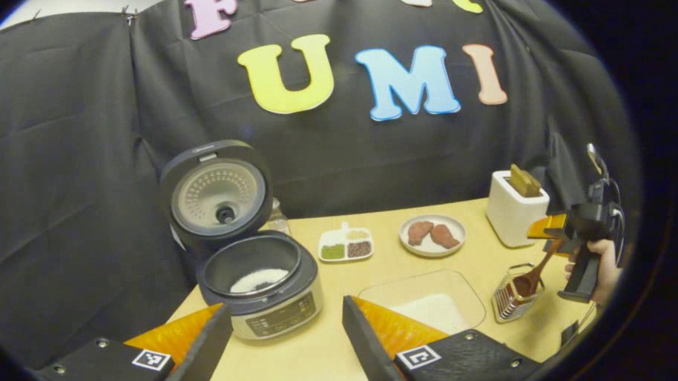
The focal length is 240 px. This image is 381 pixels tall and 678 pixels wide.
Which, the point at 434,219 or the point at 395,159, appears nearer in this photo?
the point at 434,219

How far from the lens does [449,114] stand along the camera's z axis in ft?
2.84

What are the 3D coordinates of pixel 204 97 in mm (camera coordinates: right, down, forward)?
(-538, -453, 800)

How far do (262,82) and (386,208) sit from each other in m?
0.78

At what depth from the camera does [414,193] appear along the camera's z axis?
38.58 inches

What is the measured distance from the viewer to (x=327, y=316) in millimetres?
478

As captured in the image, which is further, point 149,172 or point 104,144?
point 149,172

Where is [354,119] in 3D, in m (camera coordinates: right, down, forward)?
(0.070, -0.306, 0.876)

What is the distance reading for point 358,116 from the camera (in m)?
0.87

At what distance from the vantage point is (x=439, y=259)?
0.62m

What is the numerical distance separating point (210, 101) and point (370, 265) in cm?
91.9

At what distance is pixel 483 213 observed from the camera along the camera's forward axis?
2.649 feet

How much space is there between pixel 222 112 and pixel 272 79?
257 mm

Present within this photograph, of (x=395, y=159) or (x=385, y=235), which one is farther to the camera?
(x=395, y=159)

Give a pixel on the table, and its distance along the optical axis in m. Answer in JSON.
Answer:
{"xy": [300, 371], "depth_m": 0.323}

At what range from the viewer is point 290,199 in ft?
3.13

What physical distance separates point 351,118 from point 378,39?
0.40m

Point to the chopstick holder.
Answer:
(512,293)

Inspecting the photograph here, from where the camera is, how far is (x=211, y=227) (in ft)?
1.63
